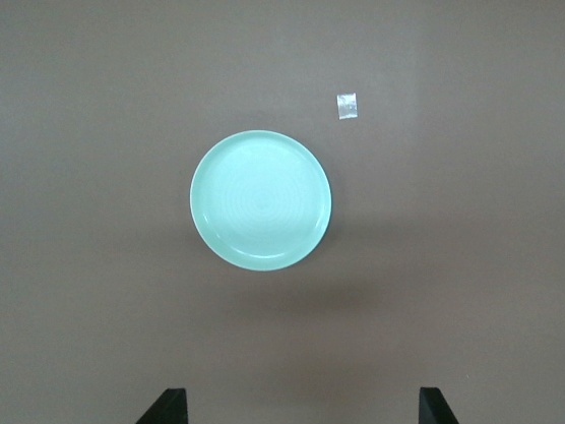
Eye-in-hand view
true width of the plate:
18.5 centimetres
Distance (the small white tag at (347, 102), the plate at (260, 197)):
16.9 centimetres
